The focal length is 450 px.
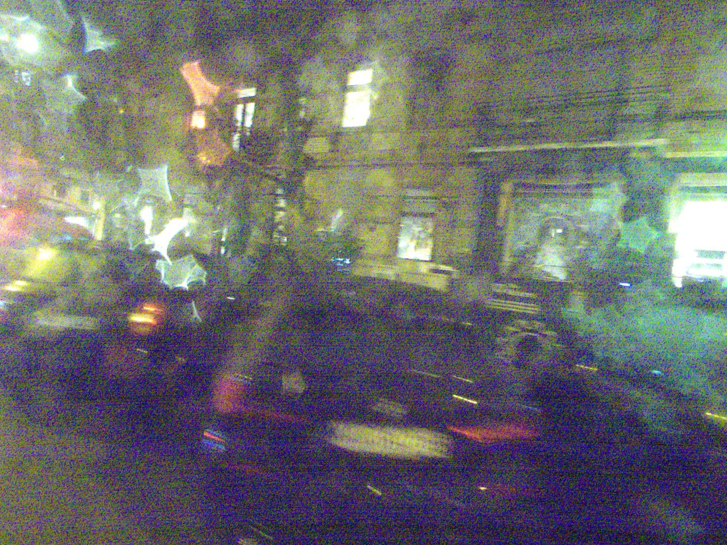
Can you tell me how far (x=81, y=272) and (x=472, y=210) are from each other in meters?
9.44

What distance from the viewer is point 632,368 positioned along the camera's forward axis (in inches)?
123

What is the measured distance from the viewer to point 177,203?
1738 cm

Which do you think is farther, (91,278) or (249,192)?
(249,192)

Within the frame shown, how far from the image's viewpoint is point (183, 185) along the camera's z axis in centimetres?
1726

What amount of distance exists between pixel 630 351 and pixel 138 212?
14160mm

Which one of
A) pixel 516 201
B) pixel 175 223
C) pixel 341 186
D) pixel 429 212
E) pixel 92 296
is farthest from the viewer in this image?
pixel 175 223

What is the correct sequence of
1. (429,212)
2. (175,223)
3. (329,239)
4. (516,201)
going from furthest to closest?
(175,223) > (429,212) > (516,201) > (329,239)

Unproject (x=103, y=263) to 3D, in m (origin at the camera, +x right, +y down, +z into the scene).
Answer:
(-2.31, -0.08, 3.93)

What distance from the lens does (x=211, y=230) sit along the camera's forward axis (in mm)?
16305

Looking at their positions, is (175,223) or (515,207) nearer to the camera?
(515,207)

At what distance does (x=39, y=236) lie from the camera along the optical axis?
5868 mm

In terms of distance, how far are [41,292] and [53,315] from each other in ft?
0.71

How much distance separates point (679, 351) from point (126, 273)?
164 inches

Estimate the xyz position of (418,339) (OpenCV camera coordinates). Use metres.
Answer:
(0.29, 0.34, 2.35)

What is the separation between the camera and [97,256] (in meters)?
3.93

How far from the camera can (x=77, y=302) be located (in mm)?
3770

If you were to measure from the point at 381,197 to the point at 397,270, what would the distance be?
510 cm

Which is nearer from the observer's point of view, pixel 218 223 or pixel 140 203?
pixel 140 203

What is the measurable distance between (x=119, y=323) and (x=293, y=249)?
19.0 feet

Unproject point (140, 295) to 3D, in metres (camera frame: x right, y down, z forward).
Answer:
(-2.00, 0.20, 3.95)

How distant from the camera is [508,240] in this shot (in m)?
11.0

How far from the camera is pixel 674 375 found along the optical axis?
275cm
